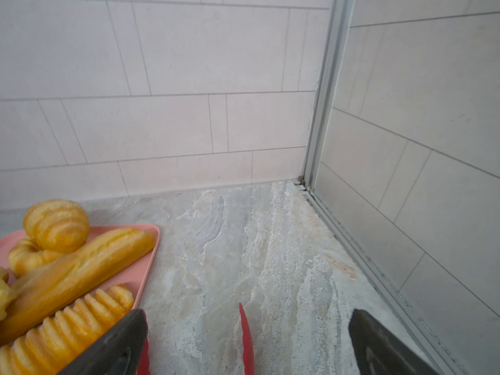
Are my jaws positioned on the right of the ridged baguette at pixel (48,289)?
yes
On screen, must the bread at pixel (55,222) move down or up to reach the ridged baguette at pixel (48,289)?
down
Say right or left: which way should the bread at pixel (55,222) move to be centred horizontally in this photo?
right
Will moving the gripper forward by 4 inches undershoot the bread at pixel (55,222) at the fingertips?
yes
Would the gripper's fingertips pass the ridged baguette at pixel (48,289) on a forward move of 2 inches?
no
